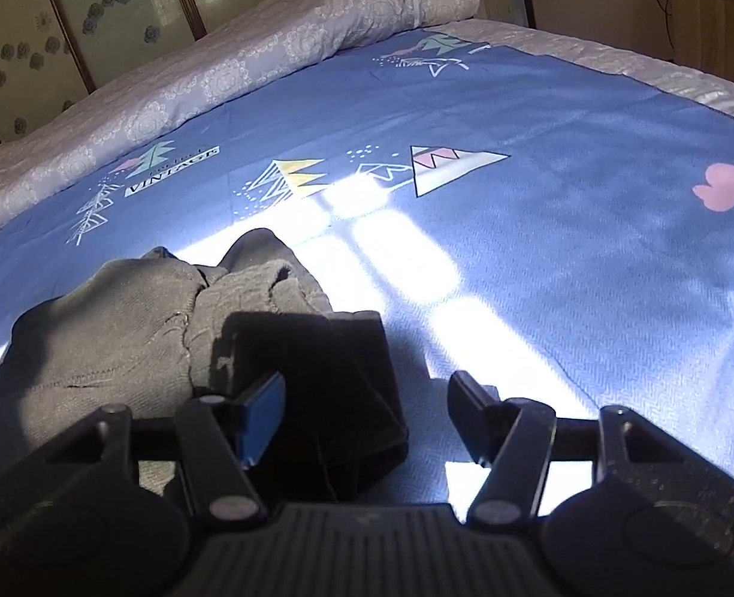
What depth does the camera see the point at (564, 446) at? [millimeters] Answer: 82 mm
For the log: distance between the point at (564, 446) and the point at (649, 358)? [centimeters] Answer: 13.8 cm
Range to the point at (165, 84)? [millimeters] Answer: 847 mm
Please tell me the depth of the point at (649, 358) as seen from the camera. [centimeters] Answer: 18.2 cm
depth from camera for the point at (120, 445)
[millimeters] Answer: 68 mm
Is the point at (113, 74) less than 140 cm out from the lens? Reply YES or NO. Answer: NO
